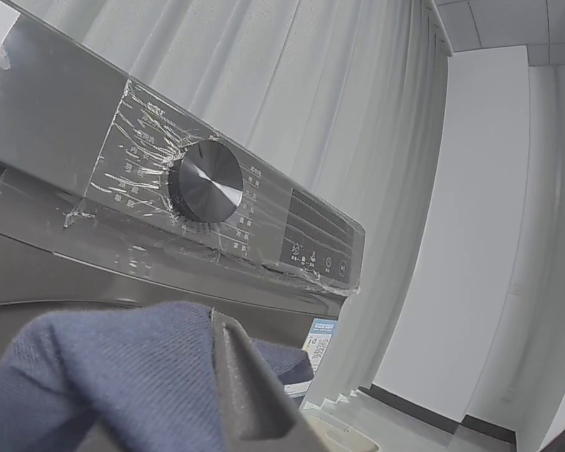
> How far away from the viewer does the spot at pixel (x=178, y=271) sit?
Close to 9 inches.
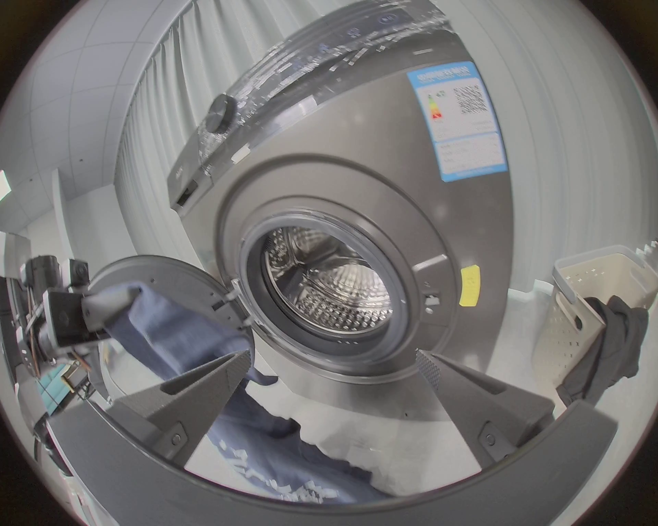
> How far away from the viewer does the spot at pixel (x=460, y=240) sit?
Close to 6 inches.
